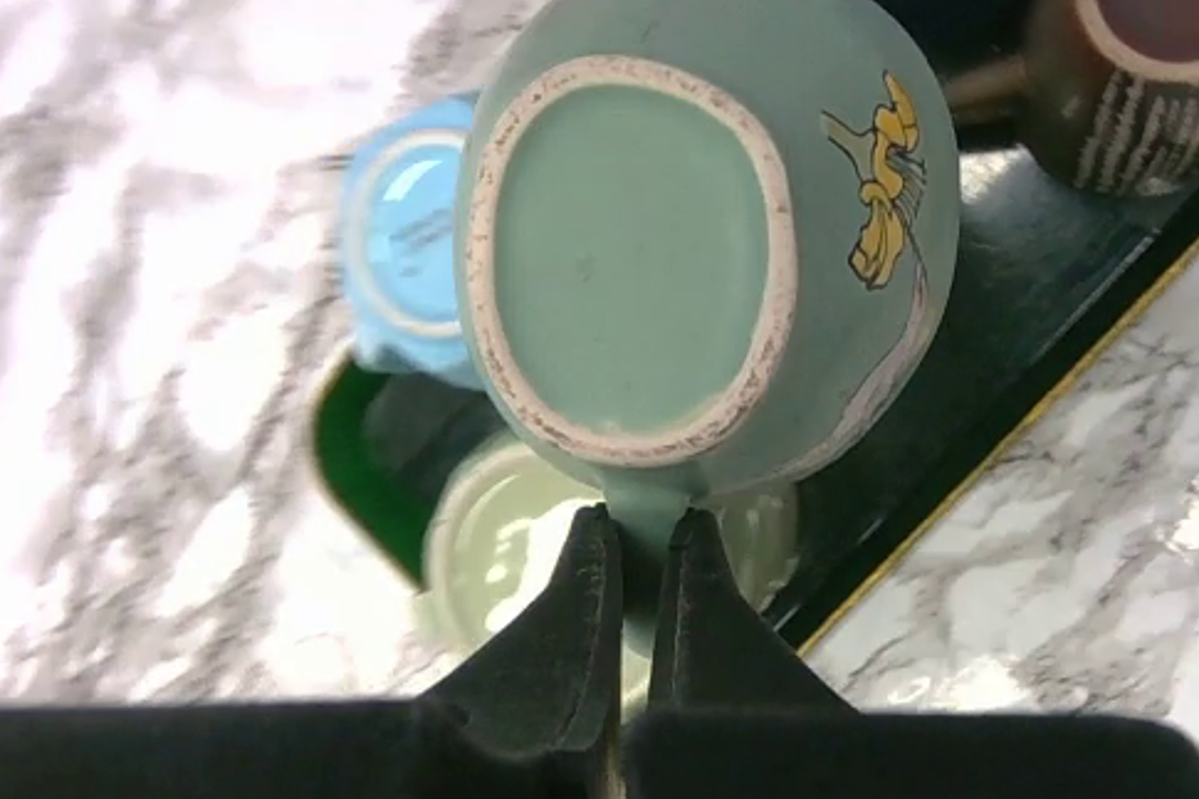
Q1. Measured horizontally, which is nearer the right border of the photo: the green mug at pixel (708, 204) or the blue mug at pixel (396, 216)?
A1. the green mug

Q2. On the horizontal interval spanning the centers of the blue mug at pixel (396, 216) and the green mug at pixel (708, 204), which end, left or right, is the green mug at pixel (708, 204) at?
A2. right

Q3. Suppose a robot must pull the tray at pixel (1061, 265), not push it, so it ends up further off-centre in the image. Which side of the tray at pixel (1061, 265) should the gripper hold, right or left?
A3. right

